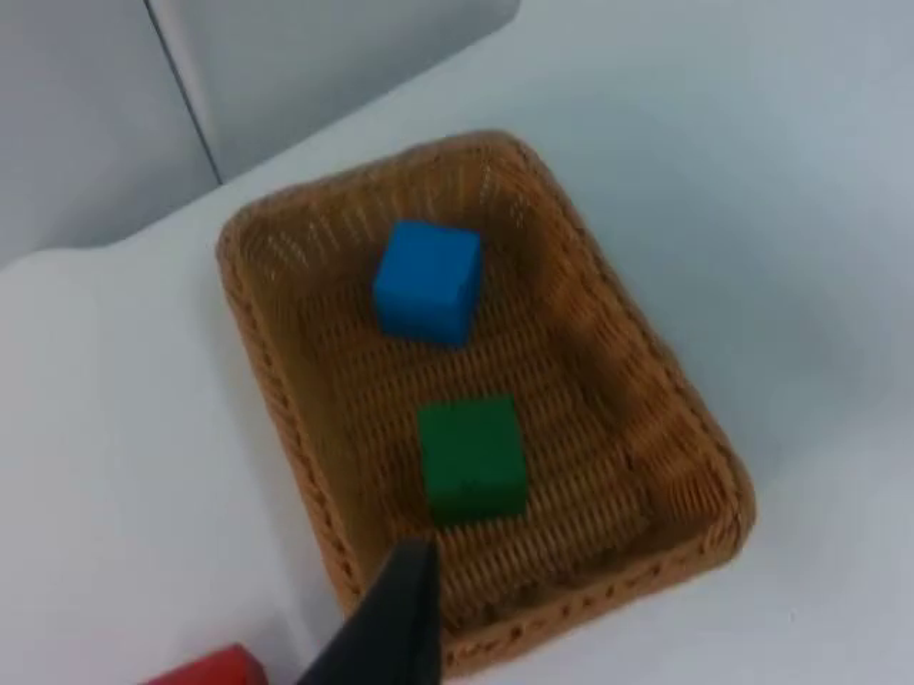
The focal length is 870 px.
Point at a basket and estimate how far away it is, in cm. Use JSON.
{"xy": [643, 500], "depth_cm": 46.3}
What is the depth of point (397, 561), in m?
0.107
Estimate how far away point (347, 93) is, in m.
0.655
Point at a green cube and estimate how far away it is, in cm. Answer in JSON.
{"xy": [474, 470], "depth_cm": 41.9}
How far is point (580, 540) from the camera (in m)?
0.454
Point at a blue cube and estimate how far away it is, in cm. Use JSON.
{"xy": [430, 274], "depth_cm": 47.9}
